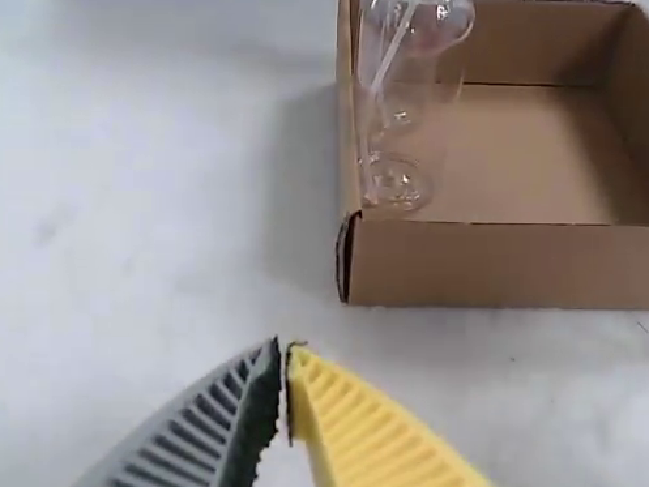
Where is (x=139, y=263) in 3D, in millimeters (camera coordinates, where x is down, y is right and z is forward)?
(10, -93, 295)

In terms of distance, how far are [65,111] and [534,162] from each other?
0.950 ft

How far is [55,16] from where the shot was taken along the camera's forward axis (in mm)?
440

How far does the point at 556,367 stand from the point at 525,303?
0.110ft

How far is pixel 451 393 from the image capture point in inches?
9.51

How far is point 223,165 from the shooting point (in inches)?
13.28

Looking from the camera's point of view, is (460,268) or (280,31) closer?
(460,268)

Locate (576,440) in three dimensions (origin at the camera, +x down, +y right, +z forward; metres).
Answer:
(0.075, 0.097, 0.228)

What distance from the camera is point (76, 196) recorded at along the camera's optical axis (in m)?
0.32

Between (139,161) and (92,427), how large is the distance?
15.9cm

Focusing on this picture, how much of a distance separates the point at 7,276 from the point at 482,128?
28.0 cm

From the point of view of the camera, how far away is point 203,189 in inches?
12.83

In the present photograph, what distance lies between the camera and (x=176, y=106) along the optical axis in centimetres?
37.2

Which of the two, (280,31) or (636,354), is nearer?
(636,354)

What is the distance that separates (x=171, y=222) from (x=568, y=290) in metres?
0.20

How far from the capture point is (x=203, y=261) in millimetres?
295

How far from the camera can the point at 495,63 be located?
386mm

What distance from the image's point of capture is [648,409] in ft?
0.78

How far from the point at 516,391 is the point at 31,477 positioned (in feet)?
0.63

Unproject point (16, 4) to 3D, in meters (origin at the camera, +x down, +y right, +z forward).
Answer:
(-0.183, -0.237, 0.451)

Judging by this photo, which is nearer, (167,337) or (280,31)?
(167,337)
